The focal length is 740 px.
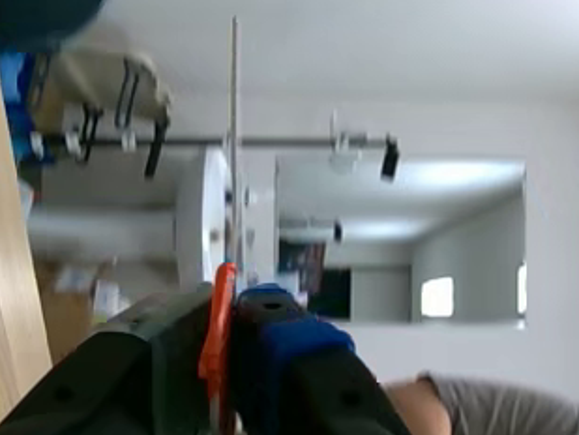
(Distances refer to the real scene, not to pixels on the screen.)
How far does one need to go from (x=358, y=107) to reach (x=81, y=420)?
252.1cm

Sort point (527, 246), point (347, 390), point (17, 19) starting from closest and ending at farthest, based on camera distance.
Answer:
1. point (347, 390)
2. point (17, 19)
3. point (527, 246)

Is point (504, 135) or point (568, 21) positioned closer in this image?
point (568, 21)

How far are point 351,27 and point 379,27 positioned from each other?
0.246 feet

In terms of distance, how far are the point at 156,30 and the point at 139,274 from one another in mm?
759

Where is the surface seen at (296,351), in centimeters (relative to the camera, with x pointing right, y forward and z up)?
(0.1, 9.9, -1.8)

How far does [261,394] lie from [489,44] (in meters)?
2.140

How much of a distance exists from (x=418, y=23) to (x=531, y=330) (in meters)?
1.123

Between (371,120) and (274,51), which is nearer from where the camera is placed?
(274,51)

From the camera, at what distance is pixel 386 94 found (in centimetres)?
249.7

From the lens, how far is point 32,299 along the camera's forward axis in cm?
55.3

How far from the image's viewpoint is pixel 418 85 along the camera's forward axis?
2417 millimetres

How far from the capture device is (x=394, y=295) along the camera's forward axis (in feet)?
8.730

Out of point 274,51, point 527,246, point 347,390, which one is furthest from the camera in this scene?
point 527,246

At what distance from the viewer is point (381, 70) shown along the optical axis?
2.298 metres

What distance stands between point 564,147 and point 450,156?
39.6 cm

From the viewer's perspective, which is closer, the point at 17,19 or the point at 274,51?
the point at 17,19

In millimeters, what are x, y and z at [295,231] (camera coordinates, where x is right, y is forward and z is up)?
(21, 2628, -54)

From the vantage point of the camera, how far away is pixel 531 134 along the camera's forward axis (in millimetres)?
2541

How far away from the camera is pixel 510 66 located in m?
2.249

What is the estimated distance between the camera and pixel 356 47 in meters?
2.143

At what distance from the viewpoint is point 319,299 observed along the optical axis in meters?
2.690

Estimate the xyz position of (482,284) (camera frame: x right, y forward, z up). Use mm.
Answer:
(707, 2671, -246)
